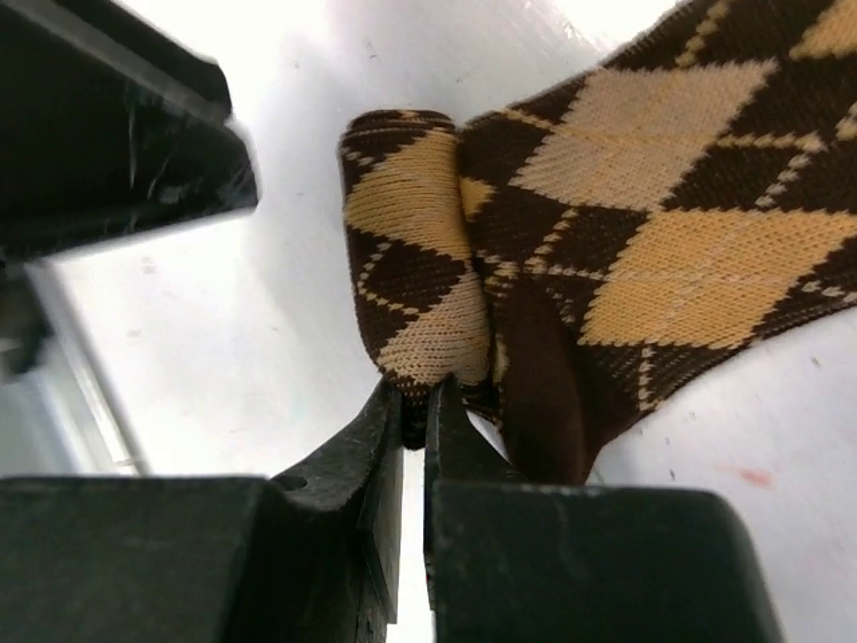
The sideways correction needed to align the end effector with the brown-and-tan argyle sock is 3.8 cm right.
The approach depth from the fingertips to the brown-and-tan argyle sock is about 1.2 cm.
